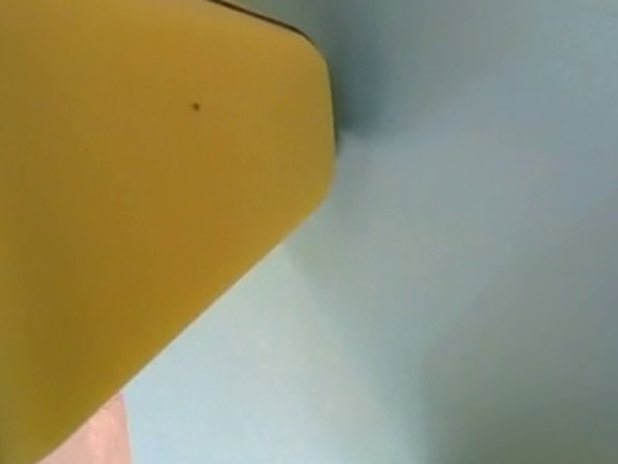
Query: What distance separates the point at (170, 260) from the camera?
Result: 2.3 inches
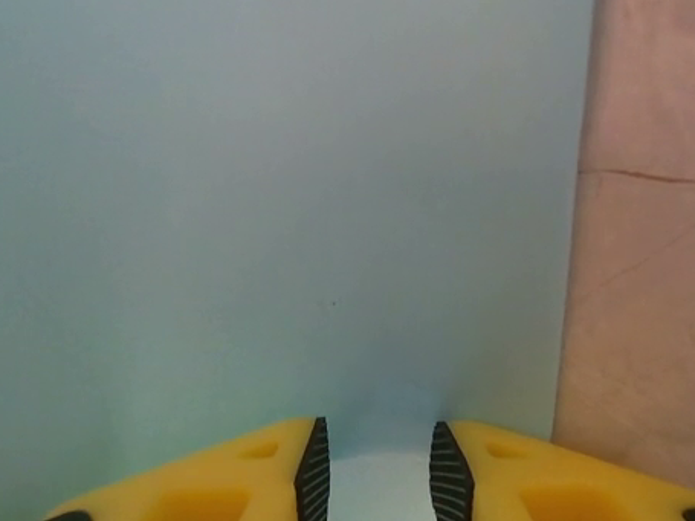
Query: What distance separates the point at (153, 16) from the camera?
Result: 3.1 inches
